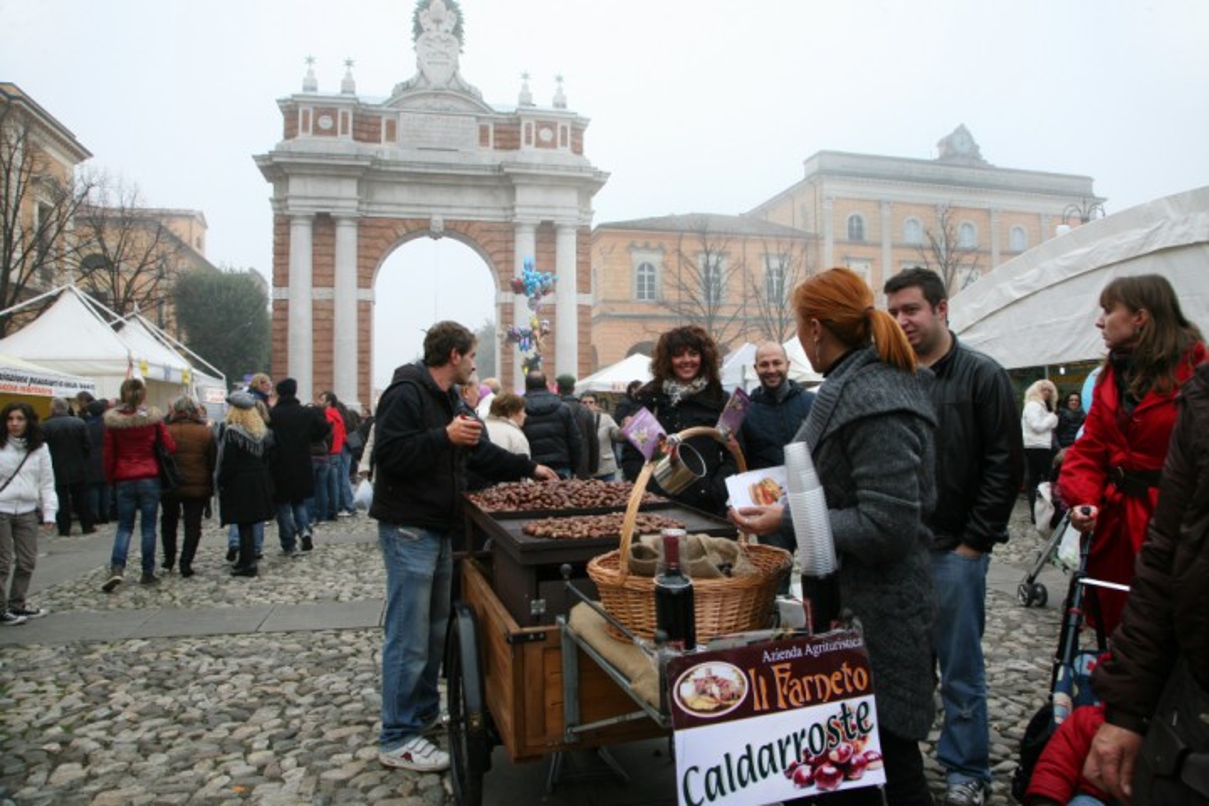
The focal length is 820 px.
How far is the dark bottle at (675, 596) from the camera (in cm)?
198.6
